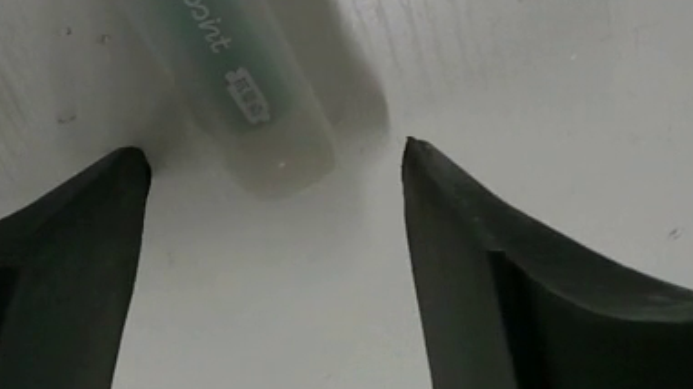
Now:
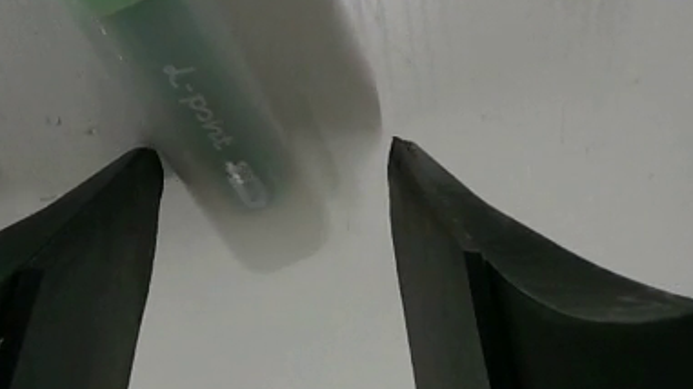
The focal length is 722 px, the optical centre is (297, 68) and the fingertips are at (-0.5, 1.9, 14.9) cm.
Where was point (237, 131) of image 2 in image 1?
[236, 33]
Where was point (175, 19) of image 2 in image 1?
out of view
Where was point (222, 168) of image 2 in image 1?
[221, 77]
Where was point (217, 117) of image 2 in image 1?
[214, 15]
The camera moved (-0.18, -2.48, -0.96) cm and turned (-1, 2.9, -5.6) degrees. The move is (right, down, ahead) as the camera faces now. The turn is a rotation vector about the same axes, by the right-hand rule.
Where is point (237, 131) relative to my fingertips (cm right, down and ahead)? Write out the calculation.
Same point in image 1: (236, 33)
Lens distortion: small
Corrected for the turn = (236, 33) rotated by (1, -2.9, 5.6) degrees = (203, 13)
Disparity in y = 13 − 131 = -118 px
Pixels from centre = 13 − 68 = -55 px
Depth = (focal length × move down − pixels from centre × move ahead) ÷ disparity = (722 × (-2.48) − (-55) × (-0.96)) ÷ (-118) = (-1790.56 − 52.8) ÷ (-118) = -1843.36 ÷ (-118) = 15.6 cm
Right of the camera = (x − centre x) × depth ÷ focal length = (237 − 297) × 15.6 ÷ 722 = -1.3 cm
Down from the camera = (y − centre y) × depth ÷ focal length = (131 − 68) × 15.6 ÷ 722 = 1.4 cm
Offset = (right, down, depth) − fingertips = (-1.3, 1.4, 15.6) − (-0.5, 1.9, 14.9) = (-0.8, -0.5, 0.7) cm
Would closing now pinch that exact spot? maybe
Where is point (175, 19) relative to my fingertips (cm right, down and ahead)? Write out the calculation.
Same point in image 1: out of view, so can't triangulate
Depth by eye ≈ 13.1 cm
Right of the camera = (x − centre x) × depth ÷ focal length = (175 − 297) × 13.1 ÷ 722 = -2.2 cm
Down from the camera = (y − centre y) × depth ÷ focal length = (19 − 68) × 13.1 ÷ 722 = -0.9 cm
Offset = (right, down, depth) − fingertips = (-2.2, -0.9, 13.1) − (-0.5, 1.9, 14.9) = (-1.7, -2.8, -1.8) cm
Would closing now pinch that exact spot? no
